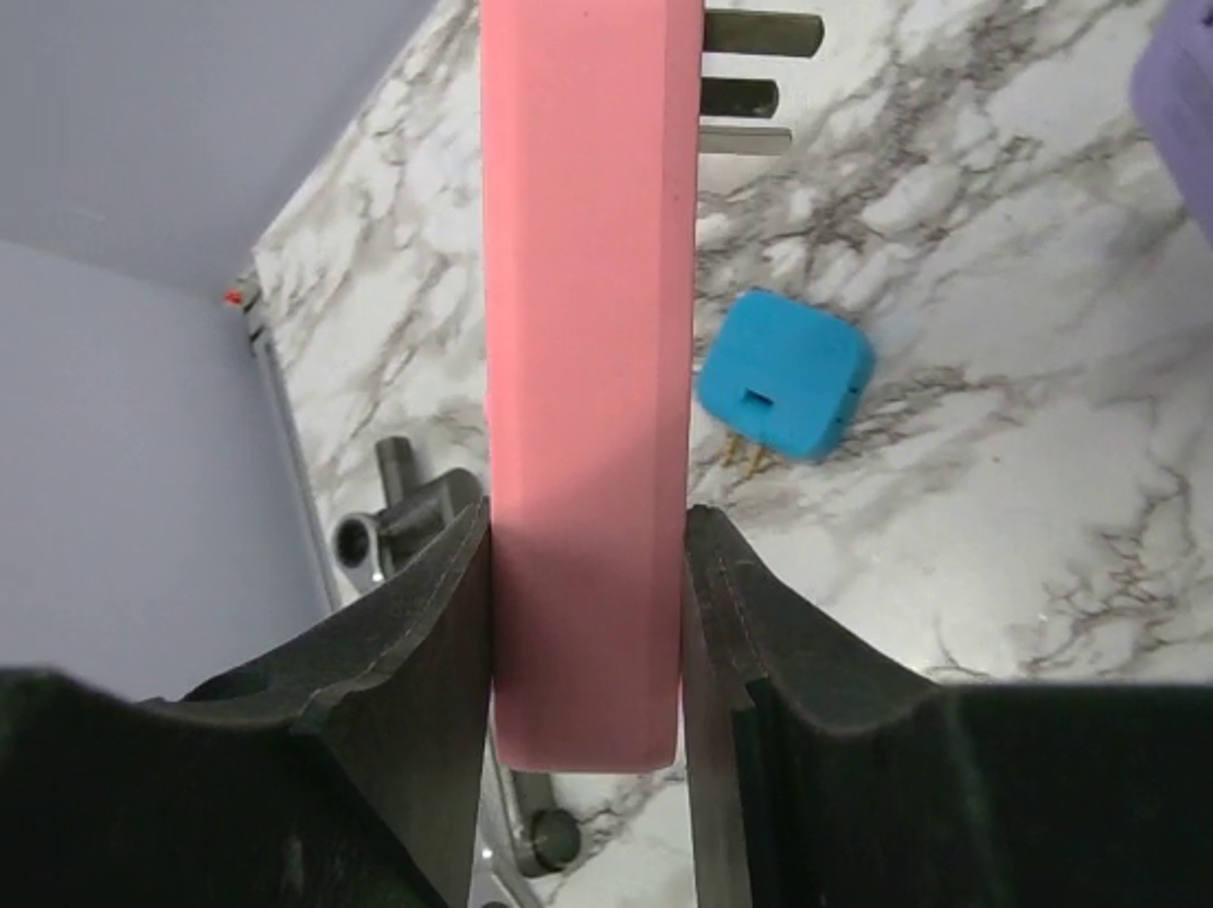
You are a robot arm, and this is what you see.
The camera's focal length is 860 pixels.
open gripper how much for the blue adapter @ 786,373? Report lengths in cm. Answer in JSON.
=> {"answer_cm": 6.7}
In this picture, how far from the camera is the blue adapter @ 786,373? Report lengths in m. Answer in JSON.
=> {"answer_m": 0.339}
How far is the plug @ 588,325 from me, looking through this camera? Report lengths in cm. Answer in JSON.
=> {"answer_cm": 12.0}
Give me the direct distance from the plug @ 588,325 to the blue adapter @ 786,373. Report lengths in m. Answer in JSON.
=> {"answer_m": 0.228}
